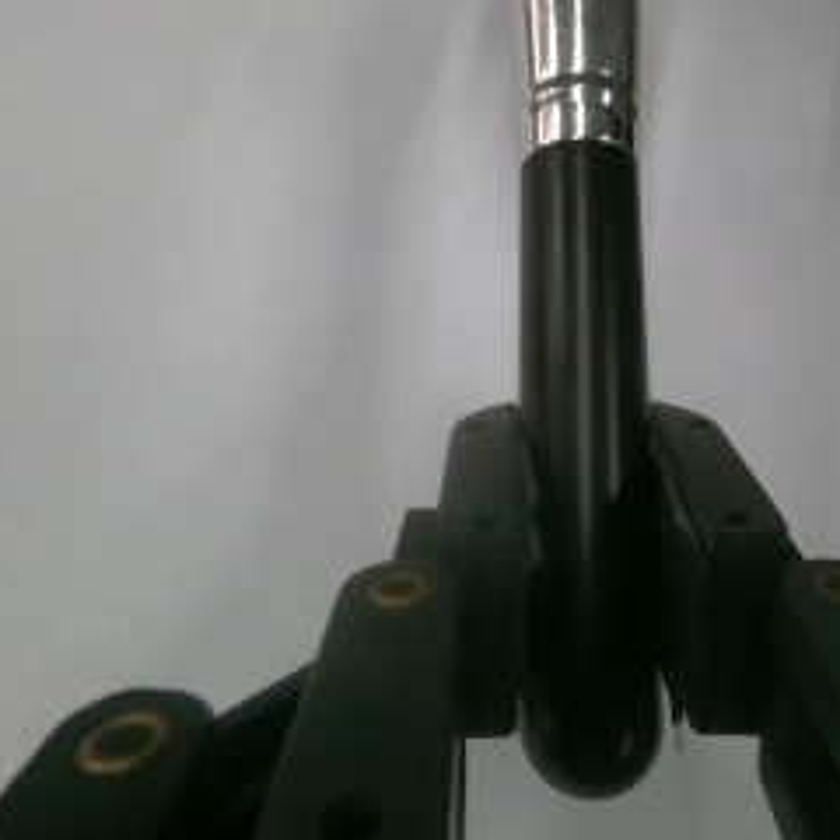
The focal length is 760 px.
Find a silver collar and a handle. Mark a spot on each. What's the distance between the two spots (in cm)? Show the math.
Silver collar: at (579, 78), depth ≈ 9.4 cm
Handle: at (582, 400), depth ≈ 8.7 cm
Offset in the image plane ≈ 4.0 cm
Depth offset = 9.4 − 8.7 = 0.7 cm
Distance = √(offset in the image plane² + depth offset²) = √(4.0² + 0.7²) = 4.1 cm
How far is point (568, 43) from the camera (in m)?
0.094
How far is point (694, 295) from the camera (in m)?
0.168
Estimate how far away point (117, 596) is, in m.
0.132
